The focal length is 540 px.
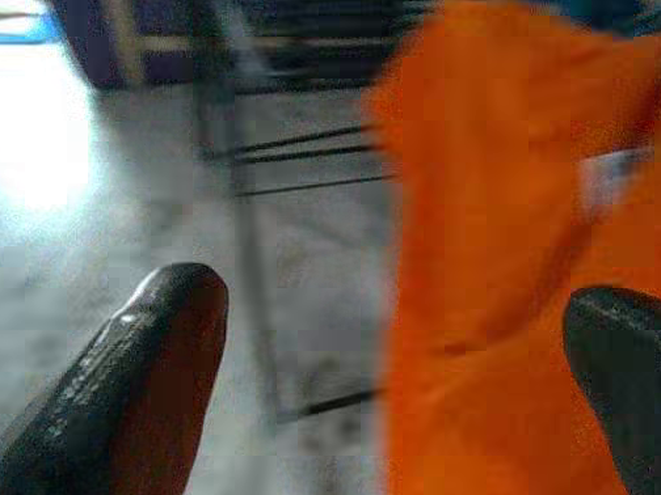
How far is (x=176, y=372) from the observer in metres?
0.074

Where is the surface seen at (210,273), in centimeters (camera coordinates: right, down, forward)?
(-2.2, 0.5, 9.7)

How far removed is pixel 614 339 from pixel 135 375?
0.071 m

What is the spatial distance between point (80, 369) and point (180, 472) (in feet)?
0.072

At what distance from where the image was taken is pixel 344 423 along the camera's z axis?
0.834 m

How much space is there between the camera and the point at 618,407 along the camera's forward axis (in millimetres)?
80

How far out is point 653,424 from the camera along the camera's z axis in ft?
0.229

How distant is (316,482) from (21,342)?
55.3 cm

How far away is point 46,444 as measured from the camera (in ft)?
0.186

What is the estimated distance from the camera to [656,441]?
0.226 ft

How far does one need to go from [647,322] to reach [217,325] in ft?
0.230

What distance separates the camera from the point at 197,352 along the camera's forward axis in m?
0.083

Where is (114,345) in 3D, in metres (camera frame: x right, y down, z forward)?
(-0.028, 0.013, 0.069)

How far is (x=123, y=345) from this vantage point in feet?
0.228

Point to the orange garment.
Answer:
[531, 280]
